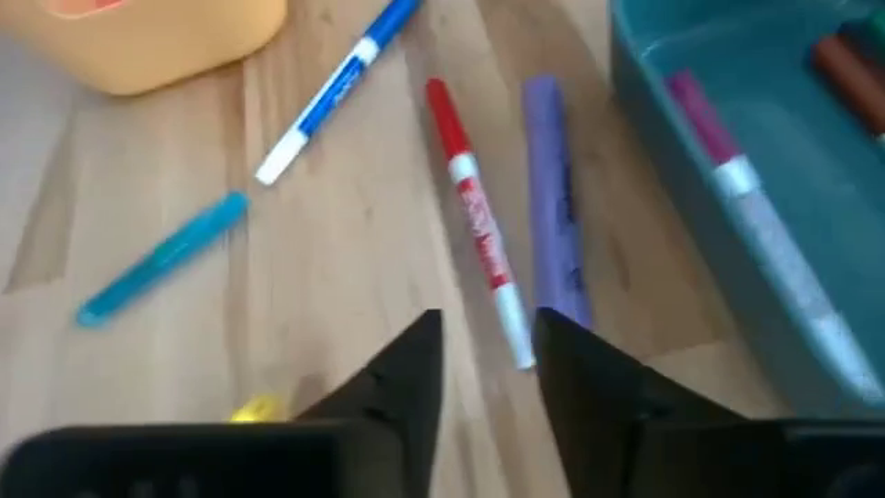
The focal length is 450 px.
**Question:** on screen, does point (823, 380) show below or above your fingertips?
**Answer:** below

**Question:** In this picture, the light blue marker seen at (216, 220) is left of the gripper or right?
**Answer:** left

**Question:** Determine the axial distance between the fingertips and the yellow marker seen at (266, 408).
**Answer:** around 42 mm

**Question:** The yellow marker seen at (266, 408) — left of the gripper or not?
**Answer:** yes

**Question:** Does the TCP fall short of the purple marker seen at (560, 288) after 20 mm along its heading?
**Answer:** yes

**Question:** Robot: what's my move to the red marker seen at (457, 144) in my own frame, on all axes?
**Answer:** 8 mm to the left / 30 mm up / 100 mm forward

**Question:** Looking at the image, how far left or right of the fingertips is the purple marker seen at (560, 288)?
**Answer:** 28 mm to the right

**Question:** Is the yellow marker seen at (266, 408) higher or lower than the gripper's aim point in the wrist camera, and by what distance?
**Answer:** 62 mm down

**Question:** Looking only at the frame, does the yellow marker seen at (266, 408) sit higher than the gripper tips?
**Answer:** no

